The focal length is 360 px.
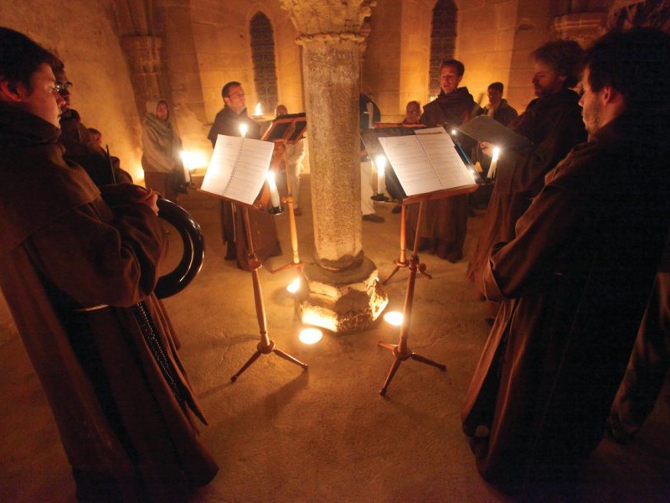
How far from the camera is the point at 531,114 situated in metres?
2.71

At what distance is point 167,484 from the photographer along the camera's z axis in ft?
5.83

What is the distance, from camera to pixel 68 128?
3.05 m

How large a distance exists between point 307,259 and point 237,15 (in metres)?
5.91

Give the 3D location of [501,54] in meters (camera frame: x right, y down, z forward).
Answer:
(3.30, -3.92, 7.25)

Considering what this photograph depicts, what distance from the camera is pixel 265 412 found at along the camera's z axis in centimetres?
250

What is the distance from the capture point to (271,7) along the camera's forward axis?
24.9 feet

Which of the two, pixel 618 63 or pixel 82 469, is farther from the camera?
pixel 82 469

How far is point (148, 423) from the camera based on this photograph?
1.64 m

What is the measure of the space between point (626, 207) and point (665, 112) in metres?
0.33

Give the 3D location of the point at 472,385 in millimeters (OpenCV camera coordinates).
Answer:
(786, 762, 2080)

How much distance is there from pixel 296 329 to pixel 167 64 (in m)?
6.20

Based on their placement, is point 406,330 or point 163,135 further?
point 163,135

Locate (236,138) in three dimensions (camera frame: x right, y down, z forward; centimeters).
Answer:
(-65, -74, 240)

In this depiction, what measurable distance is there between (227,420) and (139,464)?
78 centimetres

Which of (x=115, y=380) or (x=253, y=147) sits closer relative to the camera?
(x=115, y=380)

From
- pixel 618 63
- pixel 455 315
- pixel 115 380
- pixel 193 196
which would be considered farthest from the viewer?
pixel 193 196

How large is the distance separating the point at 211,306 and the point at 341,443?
6.82ft

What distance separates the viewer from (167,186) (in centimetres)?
571

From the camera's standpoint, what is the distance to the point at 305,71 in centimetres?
267

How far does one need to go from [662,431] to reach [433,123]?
10.9ft

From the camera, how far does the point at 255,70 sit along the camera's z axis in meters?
8.08

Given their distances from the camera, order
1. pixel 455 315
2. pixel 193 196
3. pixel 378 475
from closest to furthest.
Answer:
pixel 378 475, pixel 455 315, pixel 193 196
